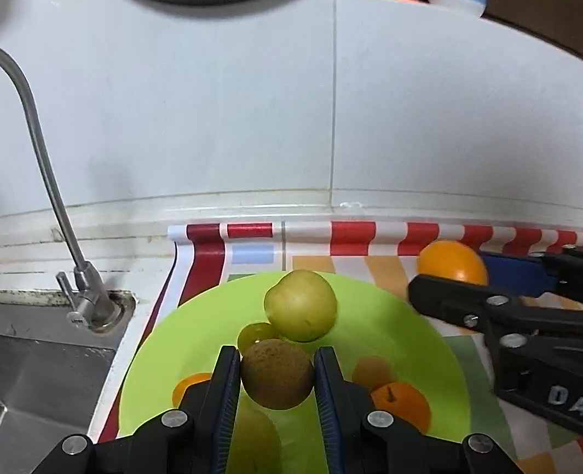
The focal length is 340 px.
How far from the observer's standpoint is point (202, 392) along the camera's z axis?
8.5 centimetres

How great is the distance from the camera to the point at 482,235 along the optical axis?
314 mm

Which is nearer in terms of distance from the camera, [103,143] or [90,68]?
[90,68]

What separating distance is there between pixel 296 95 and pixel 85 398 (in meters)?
0.31

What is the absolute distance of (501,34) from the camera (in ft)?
0.75

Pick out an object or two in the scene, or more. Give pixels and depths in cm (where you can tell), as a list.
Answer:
- lime green plate (434, 353): 20.9 cm
- small green fruit (253, 333)
- pale green apple (301, 305): 21.6 cm
- brown kiwi (276, 374): 10.5 cm

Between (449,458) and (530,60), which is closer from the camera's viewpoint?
(449,458)

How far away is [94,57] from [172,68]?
79 mm

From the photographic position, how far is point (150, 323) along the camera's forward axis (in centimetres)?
25.7

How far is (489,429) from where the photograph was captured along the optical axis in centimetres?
16.8

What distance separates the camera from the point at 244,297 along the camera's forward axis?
0.26 meters

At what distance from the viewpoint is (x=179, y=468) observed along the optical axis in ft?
0.19

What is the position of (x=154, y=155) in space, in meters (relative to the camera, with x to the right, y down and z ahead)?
(-0.129, -0.080, 0.296)

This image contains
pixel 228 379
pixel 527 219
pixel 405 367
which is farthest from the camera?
pixel 527 219

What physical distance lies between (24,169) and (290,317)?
33.7cm

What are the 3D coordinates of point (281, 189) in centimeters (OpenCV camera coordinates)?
(-1.0, -4.6, 32.0)

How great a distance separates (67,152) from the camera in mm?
285

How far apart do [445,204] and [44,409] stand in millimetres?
425
